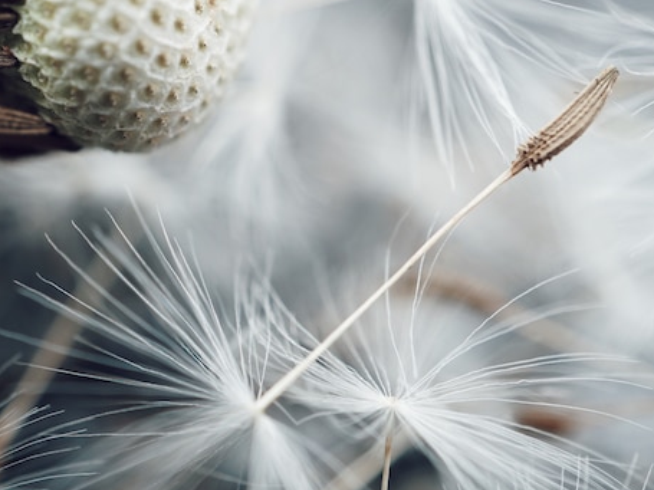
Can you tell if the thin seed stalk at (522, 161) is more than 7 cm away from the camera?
No
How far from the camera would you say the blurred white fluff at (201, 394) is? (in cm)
4.4 cm
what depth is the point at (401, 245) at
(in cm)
5.5 cm
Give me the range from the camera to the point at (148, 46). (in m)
0.040 m
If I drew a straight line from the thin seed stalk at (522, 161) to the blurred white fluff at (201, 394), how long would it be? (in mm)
12 mm
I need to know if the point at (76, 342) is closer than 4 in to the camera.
Yes
